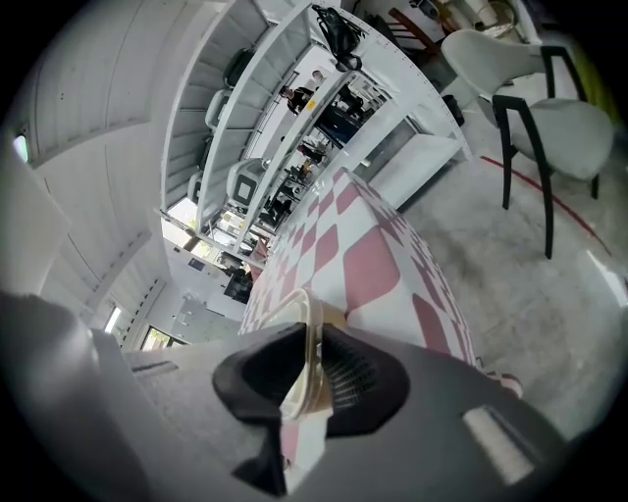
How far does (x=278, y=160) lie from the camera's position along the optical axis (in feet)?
2.201

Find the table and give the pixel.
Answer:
(363, 256)

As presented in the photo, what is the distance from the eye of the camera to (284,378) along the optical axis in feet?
0.243

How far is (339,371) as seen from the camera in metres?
0.074

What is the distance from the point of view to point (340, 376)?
0.239ft

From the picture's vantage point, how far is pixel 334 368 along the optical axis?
79 millimetres

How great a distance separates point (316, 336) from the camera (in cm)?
9.6

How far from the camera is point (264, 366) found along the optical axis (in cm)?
6.1

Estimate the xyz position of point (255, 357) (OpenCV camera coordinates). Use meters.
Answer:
(-0.028, 0.050, 0.057)

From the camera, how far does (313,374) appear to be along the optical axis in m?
0.087

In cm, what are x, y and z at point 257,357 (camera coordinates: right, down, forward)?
(-2.7, 5.1, 5.8)
